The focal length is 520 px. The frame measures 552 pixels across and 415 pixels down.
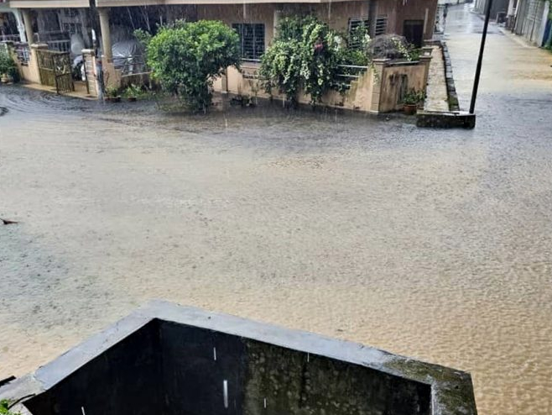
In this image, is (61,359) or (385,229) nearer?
(61,359)

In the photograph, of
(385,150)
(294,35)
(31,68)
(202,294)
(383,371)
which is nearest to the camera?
(383,371)

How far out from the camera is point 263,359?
335 cm

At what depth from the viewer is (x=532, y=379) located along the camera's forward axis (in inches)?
176

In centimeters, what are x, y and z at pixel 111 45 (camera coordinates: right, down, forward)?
(-638, -627, 2007)

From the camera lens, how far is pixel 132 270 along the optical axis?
613 cm

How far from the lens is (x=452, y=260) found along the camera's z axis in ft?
21.2

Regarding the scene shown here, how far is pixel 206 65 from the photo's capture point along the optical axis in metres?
14.4

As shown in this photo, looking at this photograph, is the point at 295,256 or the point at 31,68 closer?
the point at 295,256

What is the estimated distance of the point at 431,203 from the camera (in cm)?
827

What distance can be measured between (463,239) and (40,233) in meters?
5.77

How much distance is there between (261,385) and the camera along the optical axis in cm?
343

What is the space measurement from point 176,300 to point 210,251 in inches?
49.7

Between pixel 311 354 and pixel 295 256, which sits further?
pixel 295 256

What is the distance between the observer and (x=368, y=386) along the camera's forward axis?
314 cm

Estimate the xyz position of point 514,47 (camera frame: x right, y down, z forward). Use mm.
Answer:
(12846, -8618, 29815)

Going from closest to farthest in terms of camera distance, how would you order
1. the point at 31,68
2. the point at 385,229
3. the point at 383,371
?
the point at 383,371, the point at 385,229, the point at 31,68

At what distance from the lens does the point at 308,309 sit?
5402mm

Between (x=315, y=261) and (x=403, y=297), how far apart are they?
1207 mm

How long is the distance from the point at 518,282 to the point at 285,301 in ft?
8.58

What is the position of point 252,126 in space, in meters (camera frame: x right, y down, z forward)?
(-0.63, -2.07, 13.43)

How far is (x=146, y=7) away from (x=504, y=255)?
57.0ft

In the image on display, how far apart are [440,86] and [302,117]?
21.7ft
